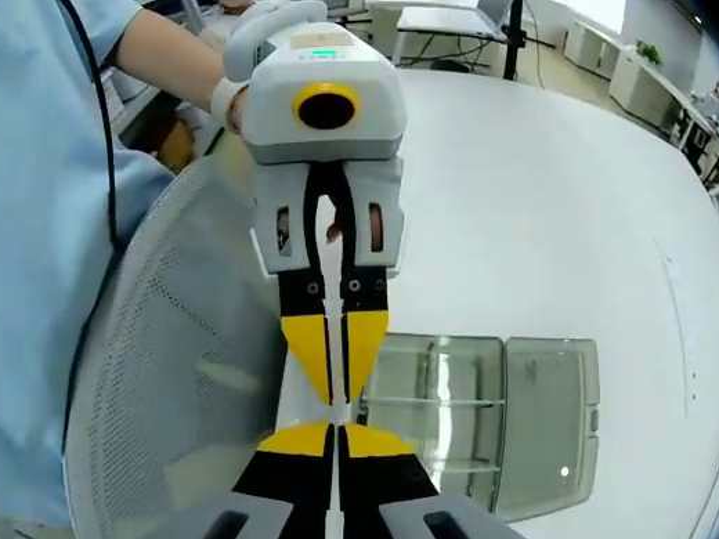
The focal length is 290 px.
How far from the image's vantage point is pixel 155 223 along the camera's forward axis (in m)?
0.192

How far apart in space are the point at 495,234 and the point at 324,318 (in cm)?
26.4

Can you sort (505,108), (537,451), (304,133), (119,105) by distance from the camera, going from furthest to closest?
1. (119,105)
2. (505,108)
3. (537,451)
4. (304,133)

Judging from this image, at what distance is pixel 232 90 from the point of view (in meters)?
0.183

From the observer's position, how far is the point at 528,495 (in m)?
0.161

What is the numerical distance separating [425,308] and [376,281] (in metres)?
0.157

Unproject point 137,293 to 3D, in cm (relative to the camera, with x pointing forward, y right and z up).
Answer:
(18.1, -17.3, -1.6)

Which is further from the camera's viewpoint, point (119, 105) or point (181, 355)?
point (119, 105)

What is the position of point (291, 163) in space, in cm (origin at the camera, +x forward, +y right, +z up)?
(14.3, -3.5, 5.6)

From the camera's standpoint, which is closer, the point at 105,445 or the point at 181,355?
the point at 105,445

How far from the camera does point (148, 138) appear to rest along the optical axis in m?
1.206

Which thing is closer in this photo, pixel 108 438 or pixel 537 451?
pixel 108 438

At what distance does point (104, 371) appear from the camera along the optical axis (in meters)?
0.146

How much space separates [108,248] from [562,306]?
43.1 centimetres

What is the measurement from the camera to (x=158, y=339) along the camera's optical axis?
0.198 metres

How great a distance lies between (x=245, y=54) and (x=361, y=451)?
0.531 feet

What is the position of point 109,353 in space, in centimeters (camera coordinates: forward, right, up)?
(15.3, -18.7, -6.0)

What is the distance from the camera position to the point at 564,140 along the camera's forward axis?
0.410 m

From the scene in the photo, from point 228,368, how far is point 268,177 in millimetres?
206

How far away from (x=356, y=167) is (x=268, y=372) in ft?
0.790

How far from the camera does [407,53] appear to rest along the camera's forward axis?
1.844 m

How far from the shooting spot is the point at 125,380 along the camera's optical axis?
162 mm

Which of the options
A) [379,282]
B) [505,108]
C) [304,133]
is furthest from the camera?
[505,108]
